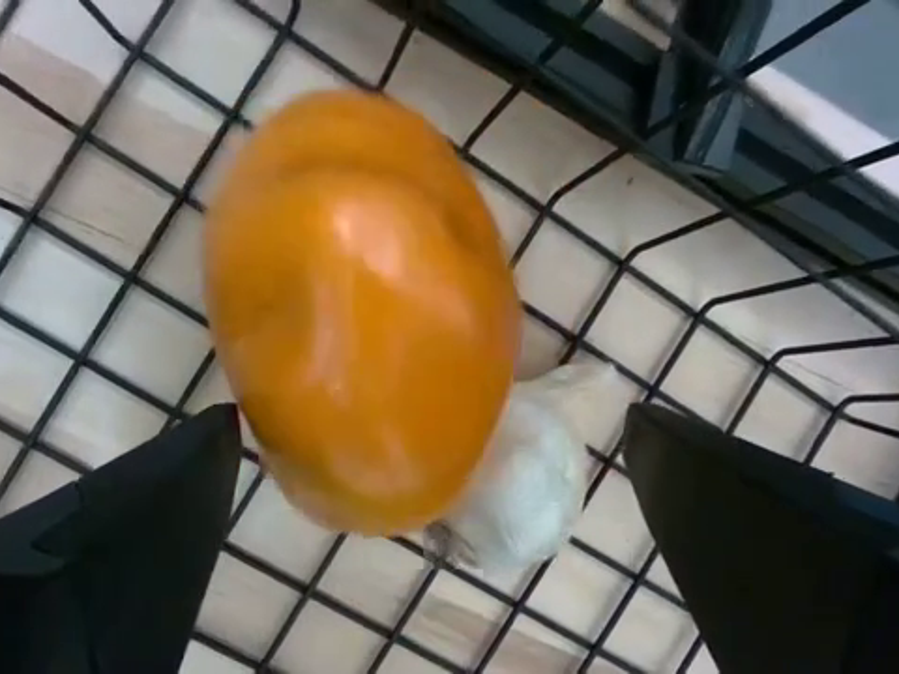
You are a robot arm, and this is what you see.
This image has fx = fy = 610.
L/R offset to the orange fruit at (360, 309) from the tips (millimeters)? 15 millimeters to the left
